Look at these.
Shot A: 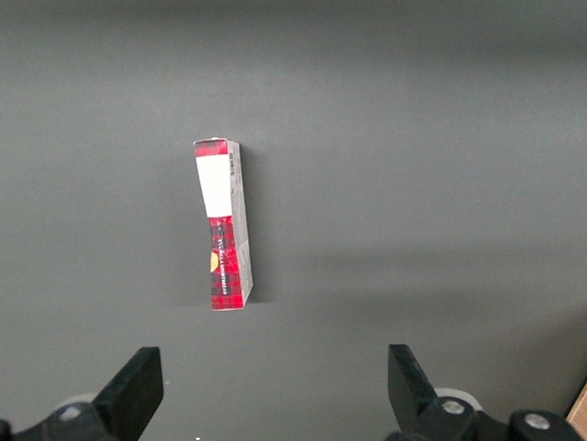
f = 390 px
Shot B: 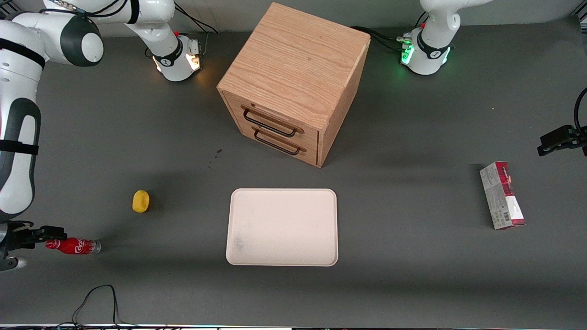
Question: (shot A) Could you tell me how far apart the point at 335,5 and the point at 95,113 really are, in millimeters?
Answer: 337 mm

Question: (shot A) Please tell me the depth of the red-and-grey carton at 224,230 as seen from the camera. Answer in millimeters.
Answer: 483 mm

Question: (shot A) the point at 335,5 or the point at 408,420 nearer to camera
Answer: the point at 408,420

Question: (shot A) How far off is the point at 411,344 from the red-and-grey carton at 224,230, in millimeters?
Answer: 346 mm

